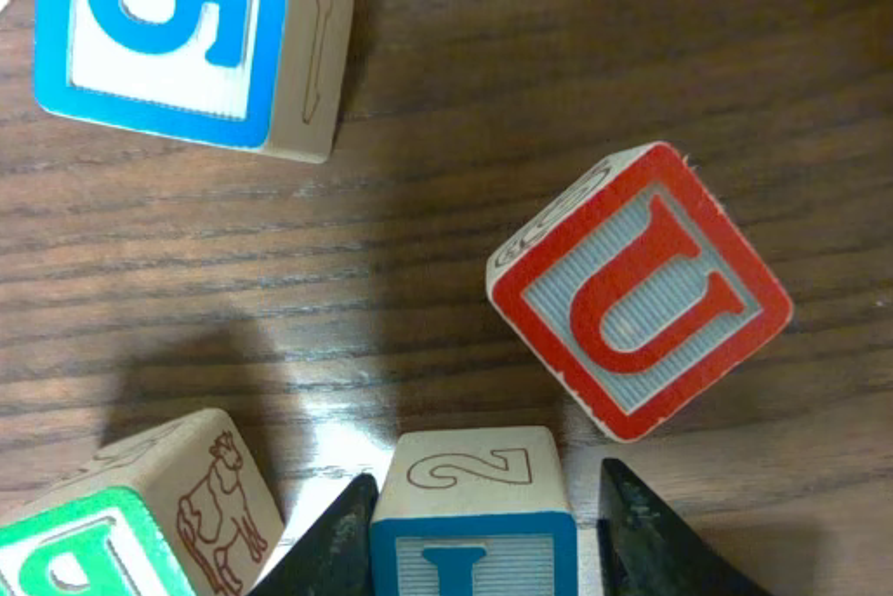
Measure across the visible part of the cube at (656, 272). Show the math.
Physical span ≈ 3.0 cm
Edge pixels: (544, 363), (726, 217)
Span in pixels = sqrt((726 - 544)^2 + (363 - 217)^2) = 233 px
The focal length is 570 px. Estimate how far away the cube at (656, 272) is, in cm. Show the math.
Depth = focal length * physical span / span in pixels = 570 * 3.0 / 233 = 7.3 cm
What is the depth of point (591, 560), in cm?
11.5
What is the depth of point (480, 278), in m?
0.104
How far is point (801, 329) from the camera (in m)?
0.106
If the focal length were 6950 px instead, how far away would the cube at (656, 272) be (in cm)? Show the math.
Depth = focal length * physical span / span in pixels = 6950 * 3.0 / 233 = 89.5 cm
